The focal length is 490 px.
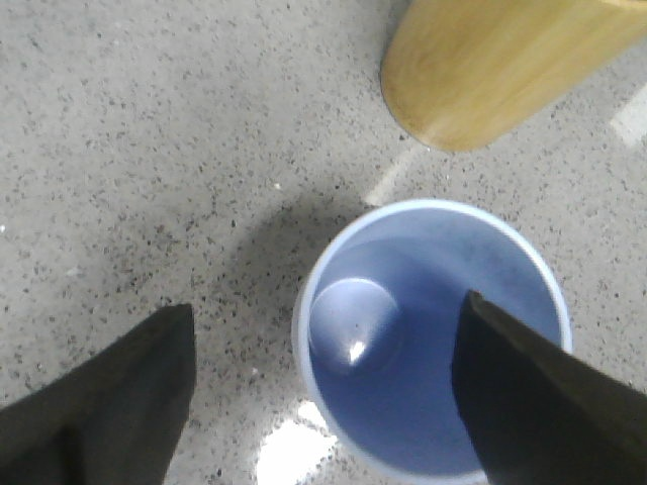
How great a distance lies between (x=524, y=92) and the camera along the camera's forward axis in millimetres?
189

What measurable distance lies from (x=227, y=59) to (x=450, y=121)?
11.7cm

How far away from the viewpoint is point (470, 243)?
0.16 metres

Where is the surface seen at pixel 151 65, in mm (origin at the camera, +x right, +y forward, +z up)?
(-86, 249, 77)

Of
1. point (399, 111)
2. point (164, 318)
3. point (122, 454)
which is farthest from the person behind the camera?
point (399, 111)

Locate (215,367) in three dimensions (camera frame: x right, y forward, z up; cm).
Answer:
(-4.9, 22.5, -6.7)

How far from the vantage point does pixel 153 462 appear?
0.09 meters

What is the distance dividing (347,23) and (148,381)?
232 millimetres

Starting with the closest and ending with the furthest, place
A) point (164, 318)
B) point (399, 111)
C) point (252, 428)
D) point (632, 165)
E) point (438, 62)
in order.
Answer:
point (164, 318) < point (438, 62) < point (252, 428) < point (399, 111) < point (632, 165)

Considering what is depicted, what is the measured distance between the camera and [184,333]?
0.11 m

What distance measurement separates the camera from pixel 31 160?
0.755 ft

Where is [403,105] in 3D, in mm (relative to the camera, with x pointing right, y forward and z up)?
(40, 248, 57)

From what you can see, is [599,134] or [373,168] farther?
[599,134]

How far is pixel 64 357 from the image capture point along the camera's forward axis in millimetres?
216

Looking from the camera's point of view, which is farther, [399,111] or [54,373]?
[399,111]

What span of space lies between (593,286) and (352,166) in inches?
5.59

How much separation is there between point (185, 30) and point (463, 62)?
145mm

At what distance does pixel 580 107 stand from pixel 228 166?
200 millimetres

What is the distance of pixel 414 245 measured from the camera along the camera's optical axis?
0.18 metres

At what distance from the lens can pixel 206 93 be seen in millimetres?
251

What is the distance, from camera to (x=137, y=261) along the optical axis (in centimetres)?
22.9

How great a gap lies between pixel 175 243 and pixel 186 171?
35mm
